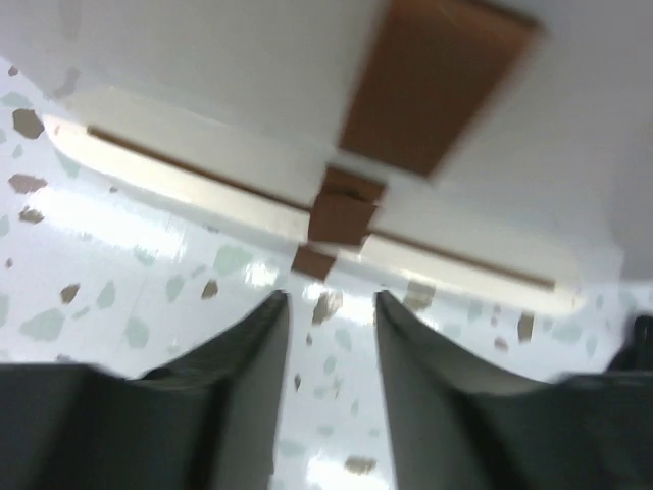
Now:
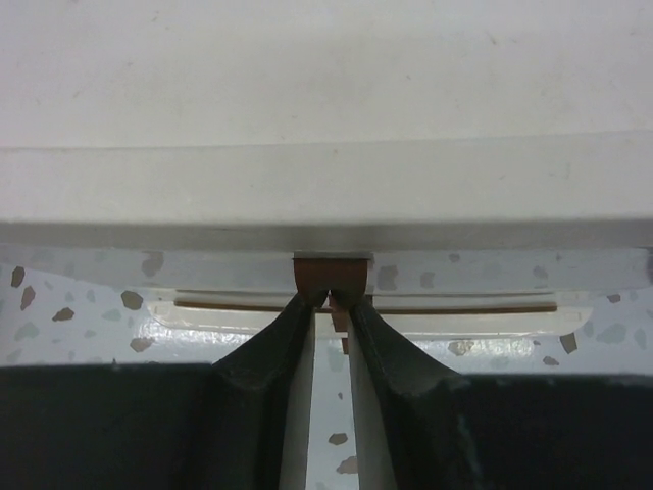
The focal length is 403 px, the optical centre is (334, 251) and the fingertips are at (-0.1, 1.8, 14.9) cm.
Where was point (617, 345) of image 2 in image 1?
[569, 346]
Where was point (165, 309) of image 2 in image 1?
[72, 135]
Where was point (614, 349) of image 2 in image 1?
[564, 349]
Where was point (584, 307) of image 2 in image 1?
[579, 295]
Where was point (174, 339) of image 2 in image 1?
[78, 188]
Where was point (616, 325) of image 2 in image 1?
[574, 324]
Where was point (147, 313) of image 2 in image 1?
[45, 142]
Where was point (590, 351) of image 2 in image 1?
[542, 346]
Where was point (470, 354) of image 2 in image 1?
[428, 312]
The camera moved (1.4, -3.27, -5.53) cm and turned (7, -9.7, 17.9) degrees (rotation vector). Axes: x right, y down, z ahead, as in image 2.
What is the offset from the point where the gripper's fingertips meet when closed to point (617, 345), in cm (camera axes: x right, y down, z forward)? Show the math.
Match in image 1: (569, 346)
Lens distortion: small
With the camera's turn undone = (569, 346) rotated by (-7, 9.7, -17.9) degrees = (710, 313)
Disparity in x = 710 − 617 = 93 px
Pixels from centre = 710 − 334 = 376 px
Depth = (focal length × move right − pixels from centre × move ahead) / disparity = (403 × 1.4 − 376 × (-5.53)) / 93 = (564.2 − (-2079.28)) / 93 = 2643.48 / 93 = 28.4 cm
Right of the camera ≈ 20.3 cm
Down from the camera ≈ 6.7 cm
From the fingertips = (right, down, depth) − fingertips = (20.3, 6.7, 28.4) − (-0.1, 1.8, 14.9) = (20.4, 4.9, 13.5) cm
If I closed now, would that point be between the fingertips? no
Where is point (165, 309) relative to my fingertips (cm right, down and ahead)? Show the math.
Match in image 1: (72, 135)
Lens distortion: small
With the camera's turn undone = (72, 135) rotated by (-7, 9.7, -17.9) degrees = (150, 261)
Disparity in y = 261 − 309 = -48 px
Pixels from centre = 261 − 251 = 10 px
Depth = (focal length × move down − pixels from centre × move ahead) / disparity = (403 × (-3.27) − 10 × (-5.53)) / (-48) = (-1317.81 − (-55.3)) / (-48) = -1262.51 / (-48) = 26.3 cm
Right of the camera = (x − centre x) × depth / focal length = (165 − 334) × 26.3 / 403 = -11.0 cm
Down from the camera = (y − centre y) × depth / focal length = (309 − 251) × 26.3 / 403 = 3.8 cm
From the fingertips = (right, down, depth) − fingertips = (-11.0, 3.8, 26.3) − (-0.1, 1.8, 14.9) = (-10.9, 2.0, 11.4) cm
If I closed now, would that point be between the fingertips? no
